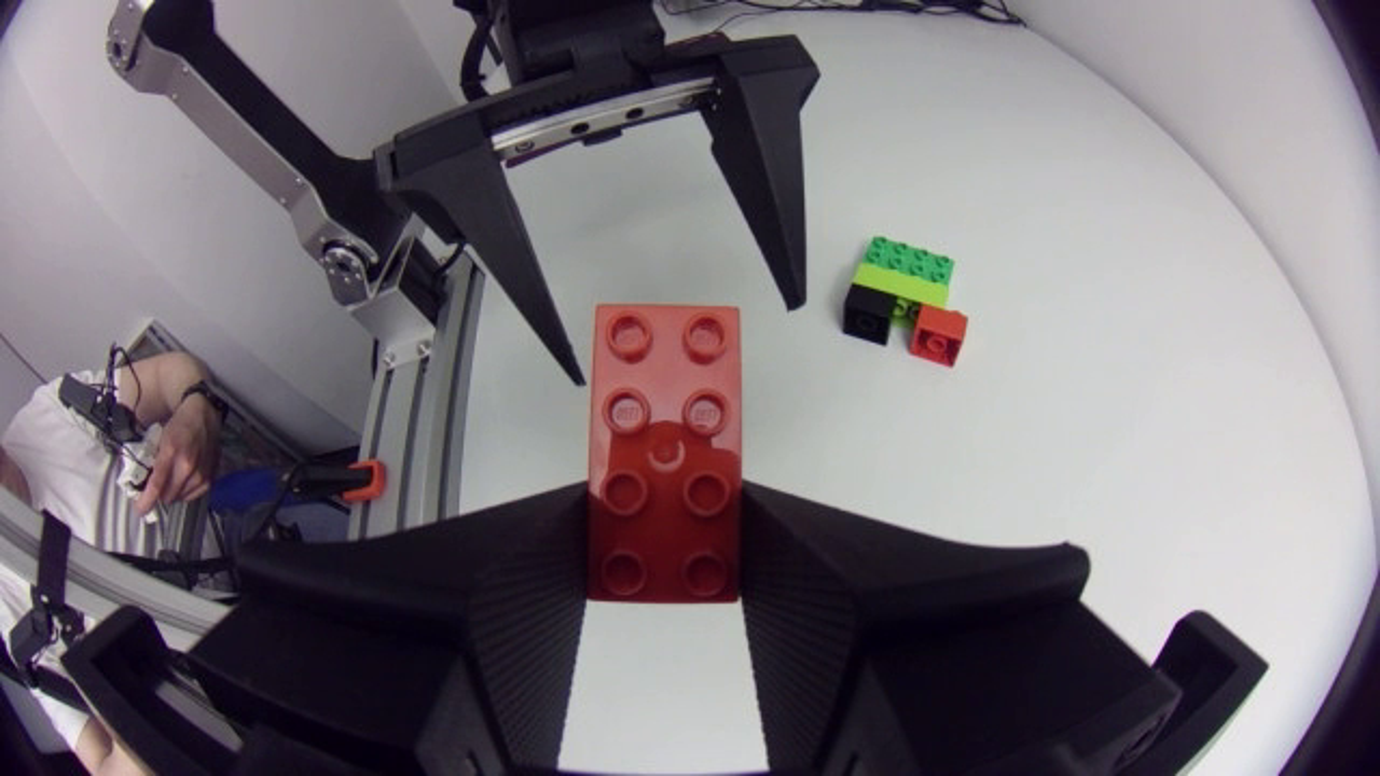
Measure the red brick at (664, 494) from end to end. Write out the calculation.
Real size ≈ 6.1 cm
Opposite edges: (664, 307), (664, 602)
Apparent size = 602 - 307 = 295 px
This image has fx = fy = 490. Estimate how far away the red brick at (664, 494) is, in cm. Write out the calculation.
Distance from the camera = focal length × real size / apparent size = 490 × 6.1 / 295 = 10.1 cm
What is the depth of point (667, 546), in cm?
9.2
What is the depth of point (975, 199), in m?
0.35
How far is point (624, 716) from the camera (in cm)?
21.7
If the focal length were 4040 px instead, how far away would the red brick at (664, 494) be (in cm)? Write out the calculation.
Distance from the camera = focal length × real size / apparent size = 4040 × 6.1 / 295 = 83.5 cm
